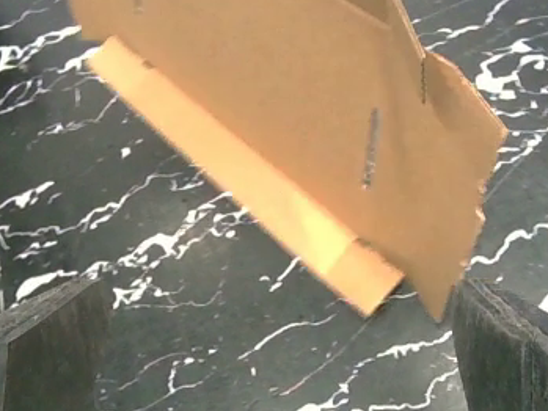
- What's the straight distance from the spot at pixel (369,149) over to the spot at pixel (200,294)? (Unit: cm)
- roughly 13.2 centimetres
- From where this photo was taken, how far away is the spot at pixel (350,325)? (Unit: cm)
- It's roughly 30.7 centimetres from the lens.
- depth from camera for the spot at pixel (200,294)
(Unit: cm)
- It's roughly 34.0 centimetres from the lens.
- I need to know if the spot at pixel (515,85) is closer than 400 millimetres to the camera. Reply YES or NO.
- YES
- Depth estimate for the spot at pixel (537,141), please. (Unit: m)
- 0.323 metres from the camera.
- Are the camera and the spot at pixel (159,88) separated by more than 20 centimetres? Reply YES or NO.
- YES
